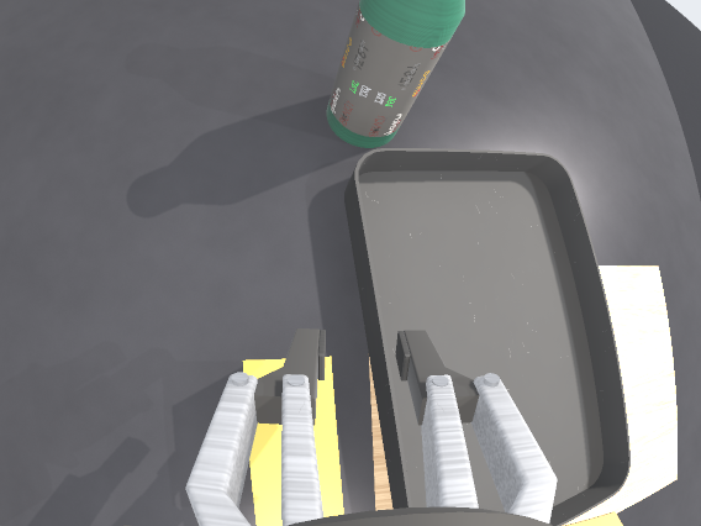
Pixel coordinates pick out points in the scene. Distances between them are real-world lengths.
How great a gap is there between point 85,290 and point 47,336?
0.040 meters

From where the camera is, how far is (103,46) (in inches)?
10.55

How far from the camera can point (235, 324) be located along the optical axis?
0.236 metres

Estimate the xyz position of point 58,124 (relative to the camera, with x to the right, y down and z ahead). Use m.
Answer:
(-0.222, -0.104, 0.242)

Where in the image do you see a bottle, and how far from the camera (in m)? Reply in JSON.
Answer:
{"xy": [395, 43], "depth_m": 0.192}

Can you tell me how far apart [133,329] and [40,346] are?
68mm

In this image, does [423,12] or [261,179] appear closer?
[423,12]

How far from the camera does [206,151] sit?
0.263 meters

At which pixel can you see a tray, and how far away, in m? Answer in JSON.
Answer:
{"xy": [490, 310], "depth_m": 0.273}

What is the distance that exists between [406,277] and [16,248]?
10.62 inches

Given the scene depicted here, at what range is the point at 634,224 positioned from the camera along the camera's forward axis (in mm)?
342

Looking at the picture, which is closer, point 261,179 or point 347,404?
point 347,404

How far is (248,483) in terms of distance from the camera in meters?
0.210

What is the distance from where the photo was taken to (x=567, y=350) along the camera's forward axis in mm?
279

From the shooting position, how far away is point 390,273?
264 millimetres

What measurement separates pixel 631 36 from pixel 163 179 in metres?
0.702

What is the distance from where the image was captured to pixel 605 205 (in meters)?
0.337

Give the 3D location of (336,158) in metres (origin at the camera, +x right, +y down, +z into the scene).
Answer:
(-0.010, -0.074, 0.283)

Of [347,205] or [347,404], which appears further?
[347,205]
